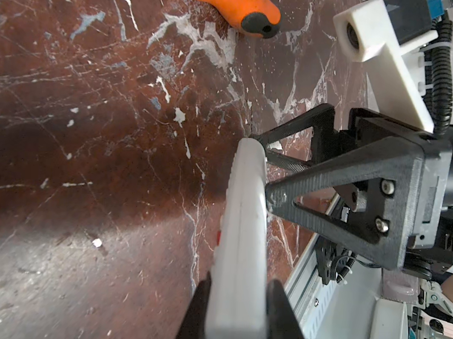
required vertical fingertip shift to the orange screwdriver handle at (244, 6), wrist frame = 72 millimeters up
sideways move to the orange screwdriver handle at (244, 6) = 5 millimeters right
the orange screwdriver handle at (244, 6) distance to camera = 202 millimeters
